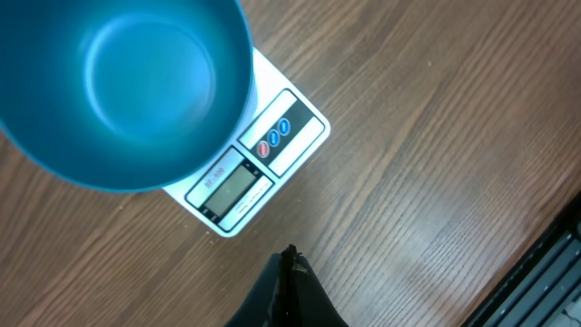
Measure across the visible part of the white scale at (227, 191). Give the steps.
True size ≈ 15.1 cm
Edges: (187, 209), (295, 88)
Size in pixels = √((295 - 187)² + (209 - 88)²) = 162 px
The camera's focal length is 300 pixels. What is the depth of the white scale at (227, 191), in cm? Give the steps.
Distance from the camera = focal length · true size / size in pixels = 300 · 15.1 / 162 = 28.0 cm
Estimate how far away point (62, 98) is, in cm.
22.2
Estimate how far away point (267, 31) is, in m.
0.285
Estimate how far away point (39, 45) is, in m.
0.207
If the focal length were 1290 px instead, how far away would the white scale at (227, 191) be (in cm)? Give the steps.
Distance from the camera = focal length · true size / size in pixels = 1290 · 15.1 / 162 = 120.2 cm
